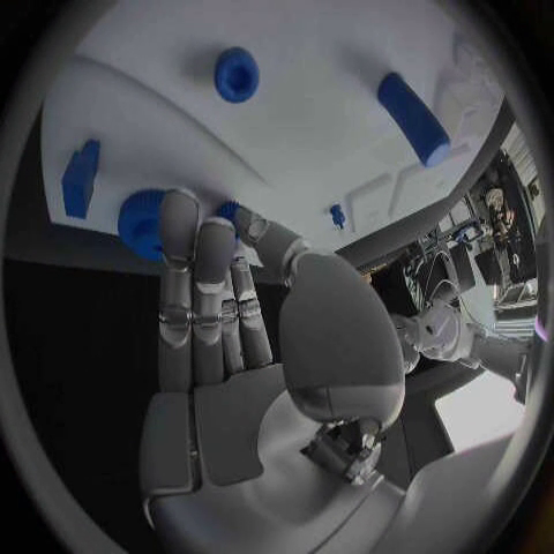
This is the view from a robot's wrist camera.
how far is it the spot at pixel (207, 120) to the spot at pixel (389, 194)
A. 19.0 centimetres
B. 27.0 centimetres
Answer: A
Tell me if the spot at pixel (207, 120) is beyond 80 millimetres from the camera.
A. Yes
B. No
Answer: B
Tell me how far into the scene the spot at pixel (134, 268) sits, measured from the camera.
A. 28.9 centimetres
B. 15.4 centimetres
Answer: B
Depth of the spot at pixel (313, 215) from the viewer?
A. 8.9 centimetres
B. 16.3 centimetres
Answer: B
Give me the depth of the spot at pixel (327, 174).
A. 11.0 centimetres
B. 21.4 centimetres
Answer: A
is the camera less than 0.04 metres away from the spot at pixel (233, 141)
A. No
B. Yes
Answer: A
